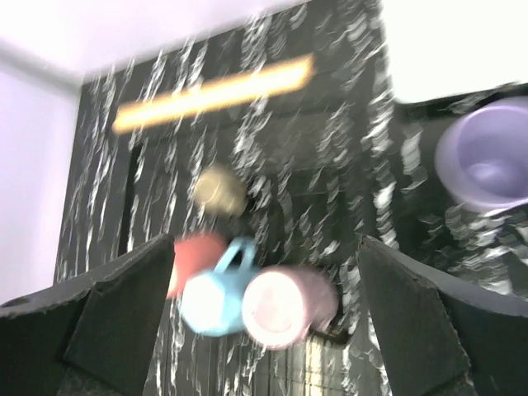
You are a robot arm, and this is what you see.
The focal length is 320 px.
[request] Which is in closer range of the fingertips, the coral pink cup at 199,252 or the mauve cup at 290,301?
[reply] My pick is the mauve cup.
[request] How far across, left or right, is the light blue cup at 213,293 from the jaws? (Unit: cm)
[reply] Close to 5.9 cm to the left.
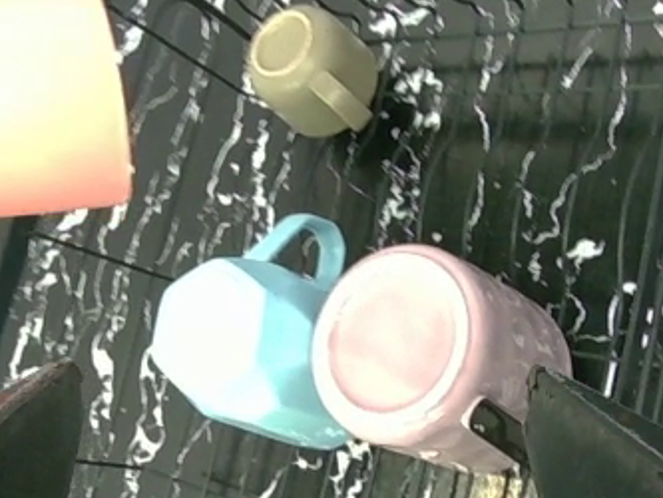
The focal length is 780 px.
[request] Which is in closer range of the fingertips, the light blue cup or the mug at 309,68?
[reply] My pick is the light blue cup.
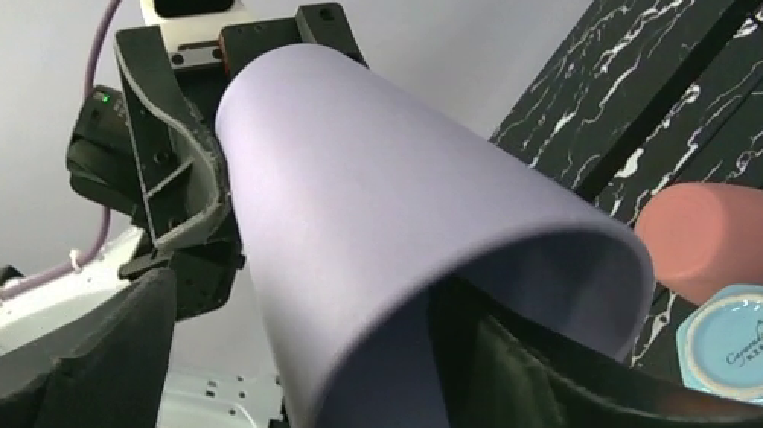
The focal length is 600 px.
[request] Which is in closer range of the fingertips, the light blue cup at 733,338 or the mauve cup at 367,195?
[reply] My pick is the mauve cup.
